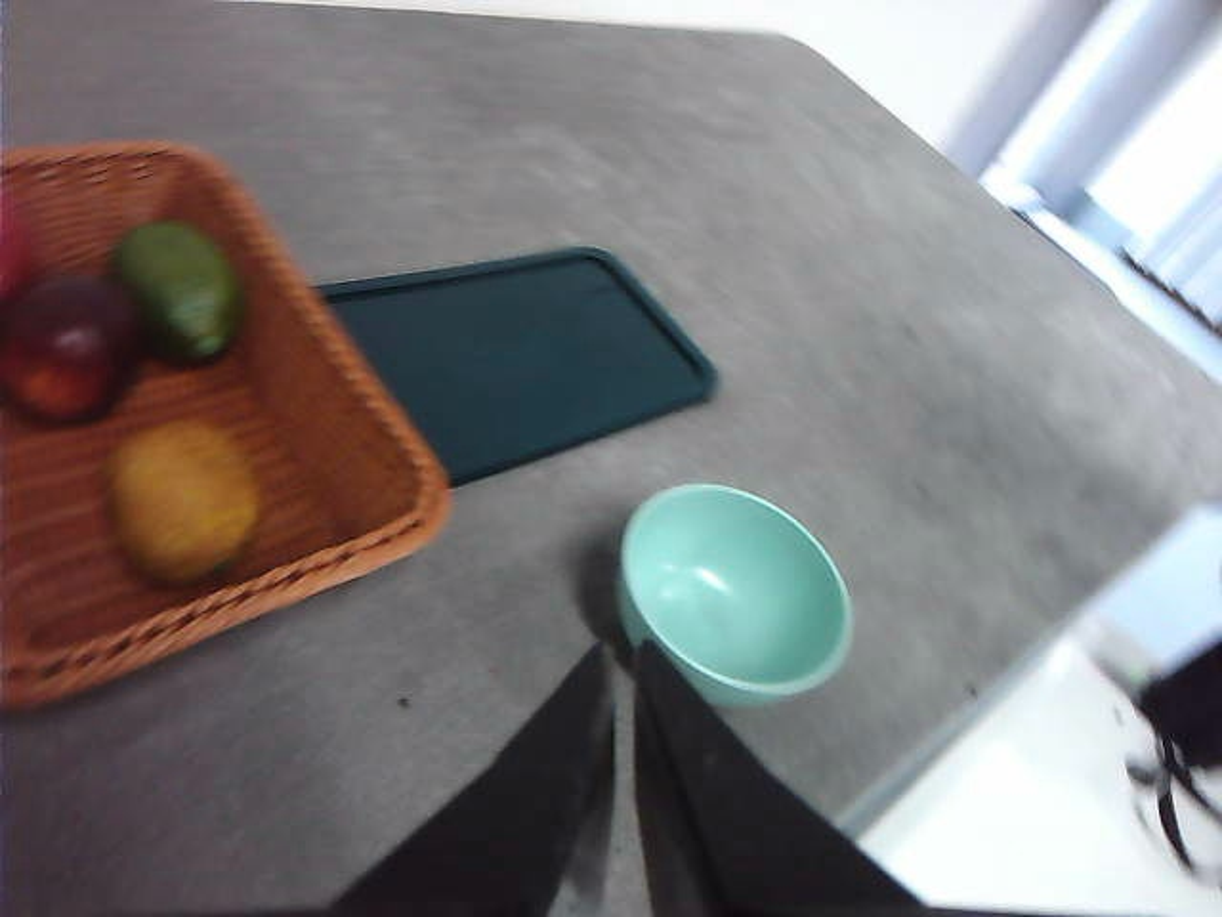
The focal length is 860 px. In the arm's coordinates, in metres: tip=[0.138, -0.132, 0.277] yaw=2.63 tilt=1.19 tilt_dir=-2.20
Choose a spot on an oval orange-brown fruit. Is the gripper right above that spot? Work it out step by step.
Oval orange-brown fruit: at (182, 501)
Spot straight below the gripper: below the image
Gap right in the image ≈ -0.130 m
Gap up in the image ≈ 0.177 m
Image right, in the arm's axes = (cos(yaw), sin(yaw)) = (cos(2.63), sin(2.63)) = (-0.872, 0.490)
Image up, in the arm's axes = (-sin(yaw), cos(yaw)) = (-0.490, -0.872)
Move = gap right · image right + gap up · image up = -0.130 · (-0.872, 0.490) + 0.177 · (-0.490, -0.872) = (0.027, -0.218) m
Target = tip + move = (0.138, -0.132) + (0.027, -0.218) = (0.165, -0.350) m
Length of the move = √(0.027² + (-0.218)²) = 0.220 m
Lined up (within 0.02 m)? 0.220 ≥ 0.02, so no
